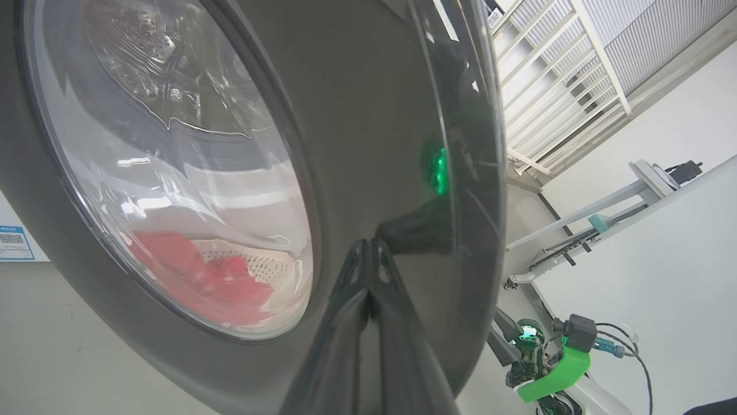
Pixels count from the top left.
Input: Guess how far point (56, 308) is from the lens. A rough figure will do.
Output: 18in
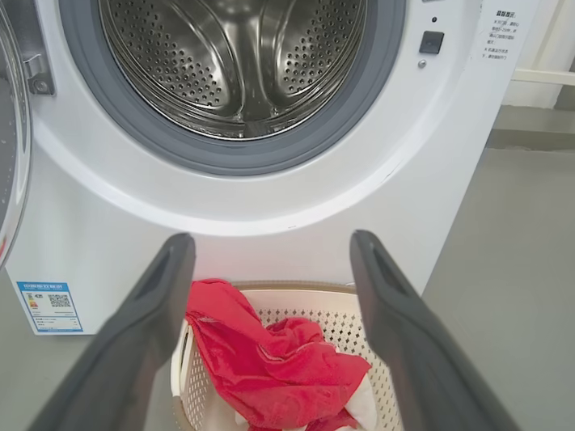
Input: Guess how far point (124, 99) is from the lens. A rough figure will do.
Output: 15in
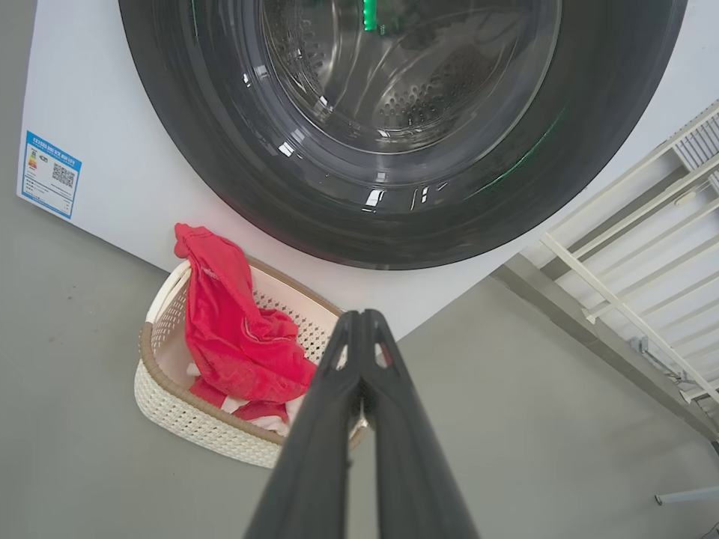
Input: Guess how far point (156, 340) is from the lens. A rough figure will do.
Output: 15in
